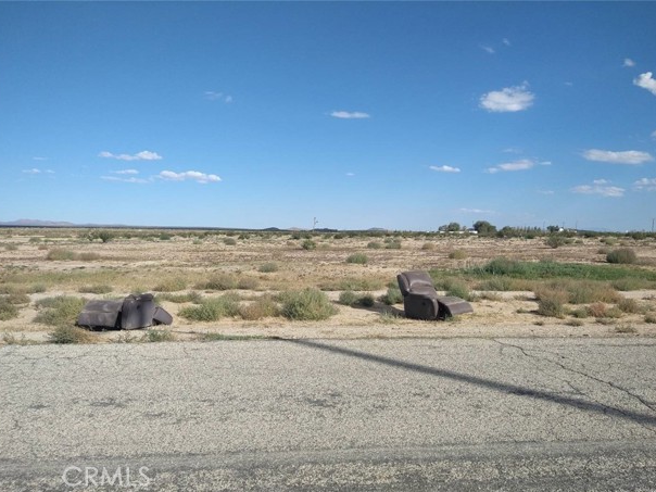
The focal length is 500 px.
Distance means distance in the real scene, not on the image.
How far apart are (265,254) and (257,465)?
140 ft

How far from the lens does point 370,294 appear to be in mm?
18030

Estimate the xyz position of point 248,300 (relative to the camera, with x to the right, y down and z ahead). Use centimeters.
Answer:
(-267, 182, 1672)

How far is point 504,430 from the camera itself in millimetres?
4906

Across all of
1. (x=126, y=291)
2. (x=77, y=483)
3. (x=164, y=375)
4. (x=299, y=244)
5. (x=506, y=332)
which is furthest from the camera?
(x=299, y=244)

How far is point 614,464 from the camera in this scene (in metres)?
4.23

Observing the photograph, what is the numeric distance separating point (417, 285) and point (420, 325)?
1872 millimetres

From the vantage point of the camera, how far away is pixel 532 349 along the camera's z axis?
8.35 meters

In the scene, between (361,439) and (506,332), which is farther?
(506,332)

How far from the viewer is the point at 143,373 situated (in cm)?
679

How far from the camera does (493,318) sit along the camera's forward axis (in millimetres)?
12968

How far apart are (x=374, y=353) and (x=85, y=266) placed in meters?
29.4

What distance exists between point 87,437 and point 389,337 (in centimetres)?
595

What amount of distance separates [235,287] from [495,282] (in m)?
10.6

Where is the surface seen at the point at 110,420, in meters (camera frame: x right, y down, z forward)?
(-2.23, 1.79, 5.13)

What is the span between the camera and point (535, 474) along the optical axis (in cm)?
408

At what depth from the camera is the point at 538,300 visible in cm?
1688

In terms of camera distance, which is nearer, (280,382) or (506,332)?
(280,382)

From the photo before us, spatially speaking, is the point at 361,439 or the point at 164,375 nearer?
the point at 361,439

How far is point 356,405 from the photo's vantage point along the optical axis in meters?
5.59

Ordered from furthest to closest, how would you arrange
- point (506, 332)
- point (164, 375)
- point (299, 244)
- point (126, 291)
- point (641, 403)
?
point (299, 244) > point (126, 291) > point (506, 332) > point (164, 375) > point (641, 403)

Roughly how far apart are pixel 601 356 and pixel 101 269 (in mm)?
27821

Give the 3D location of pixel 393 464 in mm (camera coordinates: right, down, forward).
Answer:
(560, 1861, 4248)
